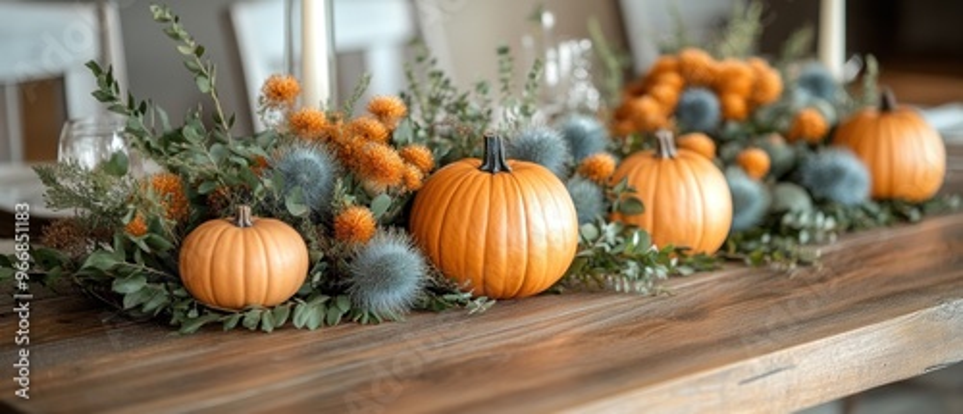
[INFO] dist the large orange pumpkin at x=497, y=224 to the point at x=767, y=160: 0.5 metres.
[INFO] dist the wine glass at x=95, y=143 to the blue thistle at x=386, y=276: 0.5 metres.
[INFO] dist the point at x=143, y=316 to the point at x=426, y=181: 0.3 metres.
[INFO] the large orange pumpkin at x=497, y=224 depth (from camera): 2.0 metres.
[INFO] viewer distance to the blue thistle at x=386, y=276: 2.0 metres.
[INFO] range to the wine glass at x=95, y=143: 2.3 metres.
